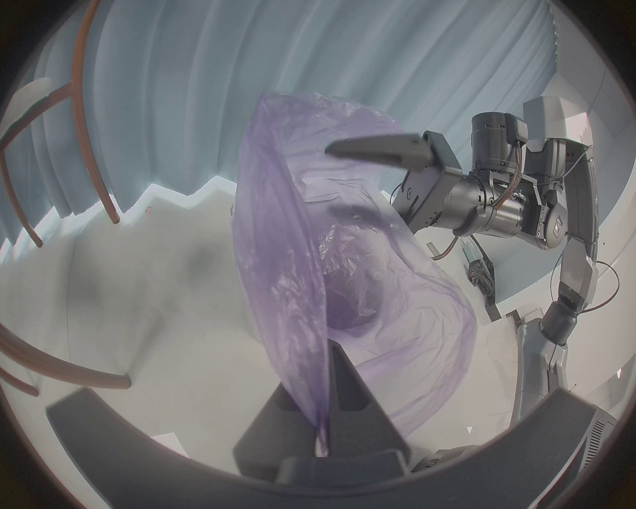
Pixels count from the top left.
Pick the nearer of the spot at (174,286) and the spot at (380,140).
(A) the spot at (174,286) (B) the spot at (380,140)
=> (B)
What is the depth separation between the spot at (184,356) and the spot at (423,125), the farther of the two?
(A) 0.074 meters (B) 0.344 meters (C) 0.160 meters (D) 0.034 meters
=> (B)
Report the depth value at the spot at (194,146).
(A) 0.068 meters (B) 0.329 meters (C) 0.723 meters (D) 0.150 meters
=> (B)
